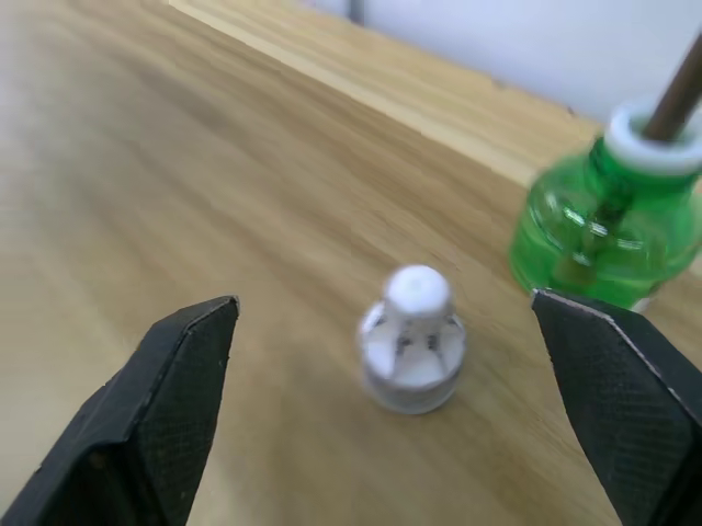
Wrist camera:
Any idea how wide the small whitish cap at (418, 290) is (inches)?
0.6 inches.
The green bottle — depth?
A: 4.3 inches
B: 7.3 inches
A
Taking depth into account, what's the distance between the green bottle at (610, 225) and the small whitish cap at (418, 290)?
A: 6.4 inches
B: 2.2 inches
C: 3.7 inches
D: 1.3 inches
B
